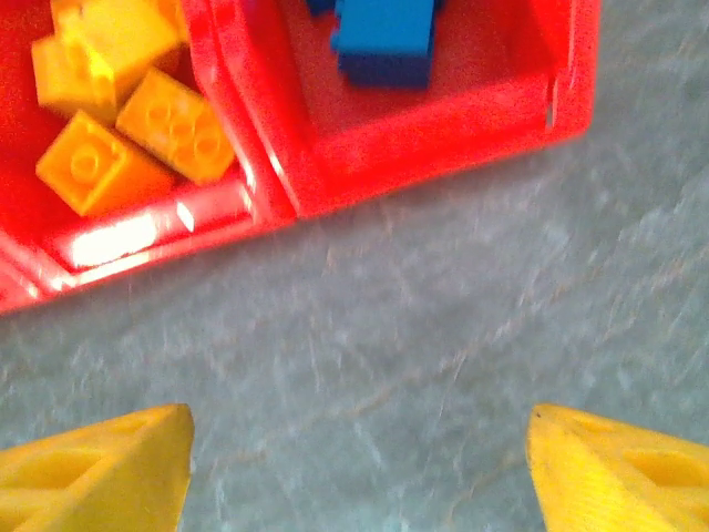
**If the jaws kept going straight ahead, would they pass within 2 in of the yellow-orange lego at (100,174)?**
Nope.

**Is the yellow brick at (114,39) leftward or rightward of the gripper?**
Left.

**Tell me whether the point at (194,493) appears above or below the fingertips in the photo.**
Below.

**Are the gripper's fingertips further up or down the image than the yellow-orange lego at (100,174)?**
Down.

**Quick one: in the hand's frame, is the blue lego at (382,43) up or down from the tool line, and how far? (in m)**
0.08 m up.

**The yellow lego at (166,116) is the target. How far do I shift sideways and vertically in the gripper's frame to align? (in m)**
0.09 m left / 0.05 m up.

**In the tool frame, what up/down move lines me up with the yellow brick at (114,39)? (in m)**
0.08 m up.

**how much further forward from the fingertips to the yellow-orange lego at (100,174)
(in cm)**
Approximately 11 cm.

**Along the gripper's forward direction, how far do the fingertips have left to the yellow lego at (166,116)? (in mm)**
Approximately 142 mm.

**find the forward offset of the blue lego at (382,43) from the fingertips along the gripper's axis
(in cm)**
Approximately 13 cm.

